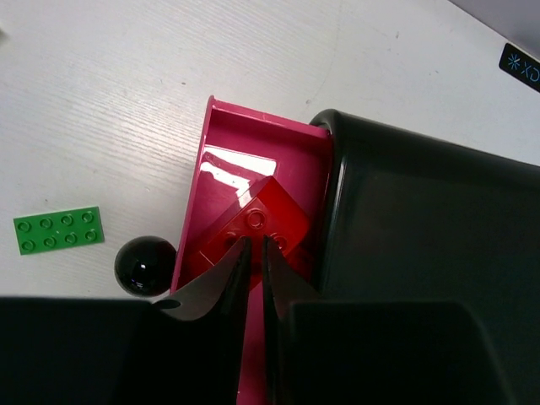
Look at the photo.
the green brick width across: 31 millimeters
the green brick depth estimate: 277 millimeters
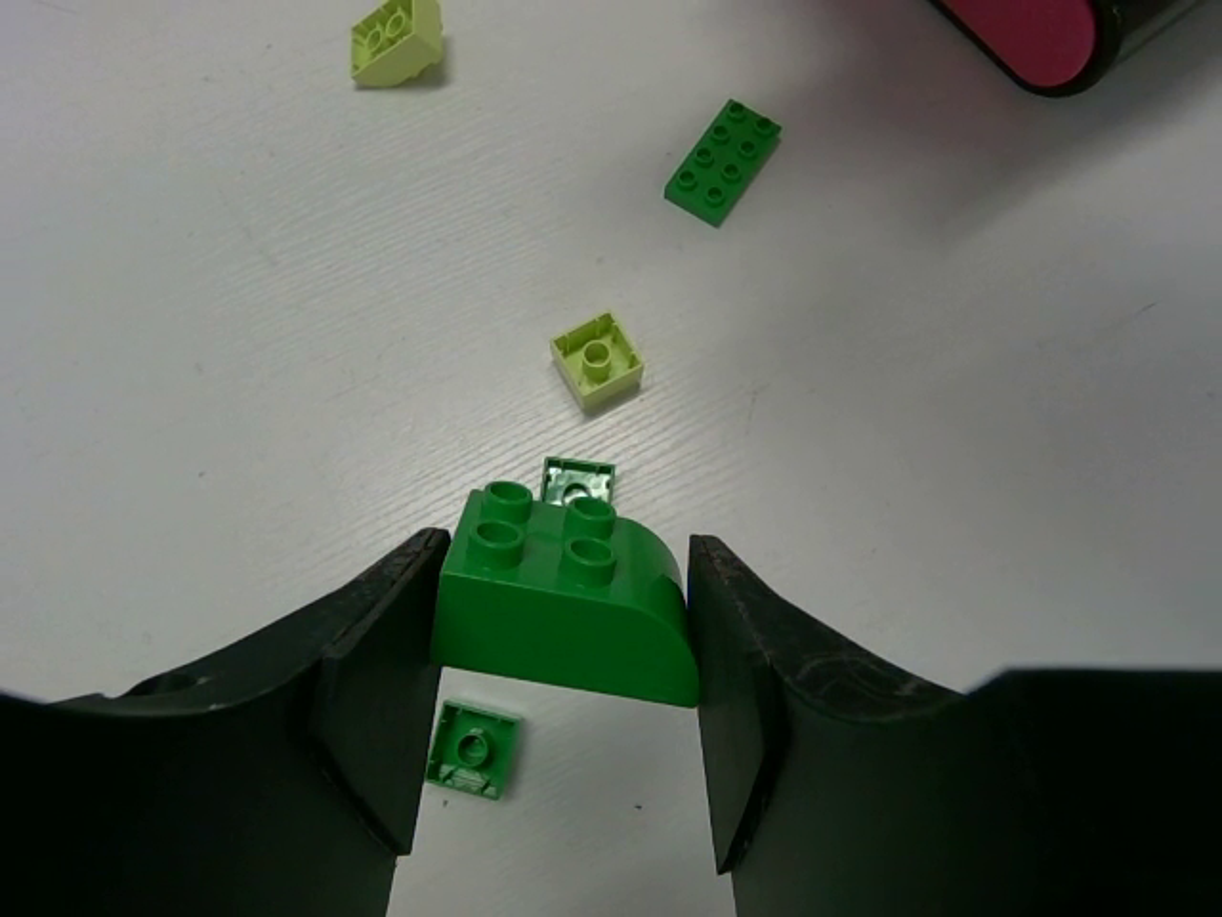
the green brick @ (707,186) depth estimate: 375 millimeters
